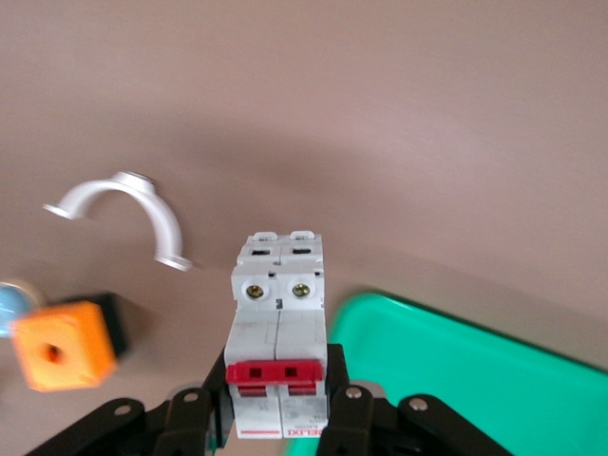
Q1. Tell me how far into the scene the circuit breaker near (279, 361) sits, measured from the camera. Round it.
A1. 13 cm

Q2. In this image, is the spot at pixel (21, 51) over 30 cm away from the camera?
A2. Yes

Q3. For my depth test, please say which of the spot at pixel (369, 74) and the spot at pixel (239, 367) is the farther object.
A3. The spot at pixel (369, 74)

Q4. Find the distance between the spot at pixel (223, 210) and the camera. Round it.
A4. 38 cm

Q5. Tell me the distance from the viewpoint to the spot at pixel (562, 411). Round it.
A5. 38 cm

